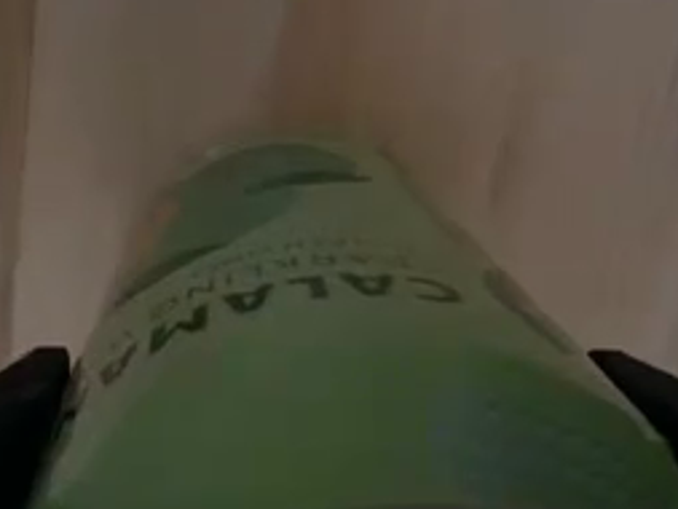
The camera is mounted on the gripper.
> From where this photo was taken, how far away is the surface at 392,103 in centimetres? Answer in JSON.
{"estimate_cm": 17.0}
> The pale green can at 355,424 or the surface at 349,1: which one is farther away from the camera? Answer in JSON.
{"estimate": "surface at 349,1"}
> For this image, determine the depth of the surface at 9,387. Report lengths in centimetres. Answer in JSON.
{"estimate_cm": 8.9}
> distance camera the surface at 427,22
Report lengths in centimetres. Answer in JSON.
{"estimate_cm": 16.6}
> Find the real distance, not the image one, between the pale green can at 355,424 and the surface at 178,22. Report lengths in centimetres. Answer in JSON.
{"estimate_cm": 11.4}
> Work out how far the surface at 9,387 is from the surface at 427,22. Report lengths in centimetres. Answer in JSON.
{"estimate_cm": 10.9}
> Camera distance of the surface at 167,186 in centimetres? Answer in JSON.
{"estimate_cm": 16.9}
